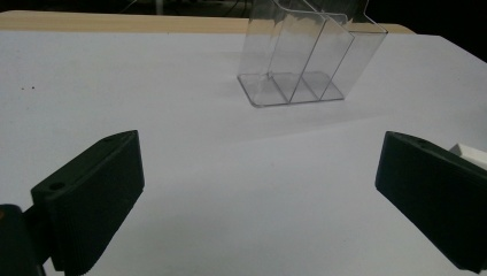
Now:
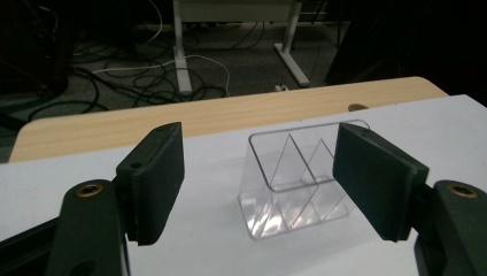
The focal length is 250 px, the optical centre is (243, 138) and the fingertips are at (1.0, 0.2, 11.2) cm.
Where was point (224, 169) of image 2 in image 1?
[223, 58]
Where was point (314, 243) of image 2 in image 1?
[313, 115]
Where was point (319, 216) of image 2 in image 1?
[317, 96]
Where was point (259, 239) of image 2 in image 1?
[260, 107]
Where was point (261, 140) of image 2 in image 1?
out of view
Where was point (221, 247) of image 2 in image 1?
[223, 110]
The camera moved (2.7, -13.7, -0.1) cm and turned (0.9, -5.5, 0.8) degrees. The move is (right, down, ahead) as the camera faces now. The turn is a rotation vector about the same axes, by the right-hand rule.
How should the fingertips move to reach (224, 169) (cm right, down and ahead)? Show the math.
In image 1: (223, 58)
Lens distortion: small
Corrected for the turn = (223, 58) rotated by (-0.9, 5.5, -0.8) degrees = (246, 63)
Shift in y = 63 - 169 = -106 px
Pixels from centre = 63 - 138 = -75 px
Depth = (focal length * move down - pixels from centre * move ahead) / shift = (250 * (-13.7) - (-75) * (-0.1)) / (-106) = (-3425 - 7.5) / (-106) = -3432.5 / (-106) = 32.4 cm
Right of the camera = (x - centre x) * depth / focal length = (224 - 243) * 32.4 / 250 = -2.5 cm
Down from the camera = (y - centre y) * depth / focal length = (169 - 138) * 32.4 / 250 = 4.0 cm
From the fingertips = (right, down, depth) - fingertips = (-2.5, 4.0, 32.4) - (1.0, 0.2, 11.2) = (-3.5, 3.8, 21.2) cm
If I closed now, would that point be between the fingertips? no
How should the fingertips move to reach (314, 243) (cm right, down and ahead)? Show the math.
In image 1: (313, 115)
Lens distortion: small
Corrected for the turn = (313, 115) rotated by (-0.9, 5.5, -0.8) degrees = (339, 117)
Shift in y = 117 - 243 = -126 px
Pixels from centre = 117 - 138 = -21 px
Depth = (focal length * move down - pixels from centre * move ahead) / shift = (250 * (-13.7) - (-21) * (-0.1)) / (-126) = (-3425 - 2.1) / (-126) = -3427.1 / (-126) = 27.2 cm
Right of the camera = (x - centre x) * depth / focal length = (314 - 243) * 27.2 / 250 = 7.7 cm
Down from the camera = (y - centre y) * depth / focal length = (243 - 138) * 27.2 / 250 = 11.4 cm
From the fingertips = (right, down, depth) - fingertips = (7.7, 11.4, 27.2) - (1.0, 0.2, 11.2) = (6.7, 11.2, 16.0) cm
If I closed now, would that point be between the fingertips? no
